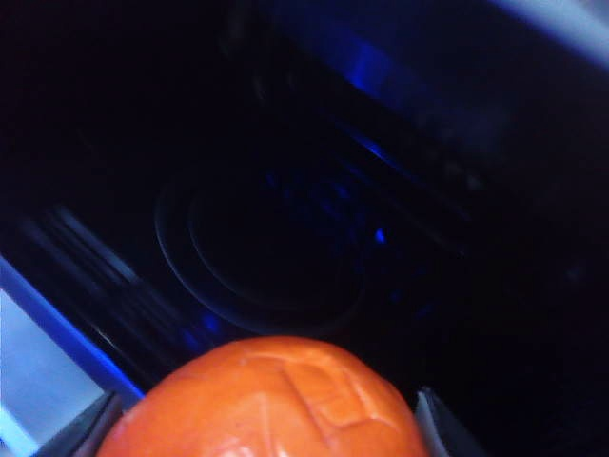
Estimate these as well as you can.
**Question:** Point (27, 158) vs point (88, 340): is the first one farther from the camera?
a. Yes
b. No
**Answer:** a

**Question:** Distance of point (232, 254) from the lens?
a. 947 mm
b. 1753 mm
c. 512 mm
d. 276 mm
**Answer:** d

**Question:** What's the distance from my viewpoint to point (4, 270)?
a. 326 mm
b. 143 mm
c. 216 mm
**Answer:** c

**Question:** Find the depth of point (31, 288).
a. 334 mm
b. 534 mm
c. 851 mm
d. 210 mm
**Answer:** d

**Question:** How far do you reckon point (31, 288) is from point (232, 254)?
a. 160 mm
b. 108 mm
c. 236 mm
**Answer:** b

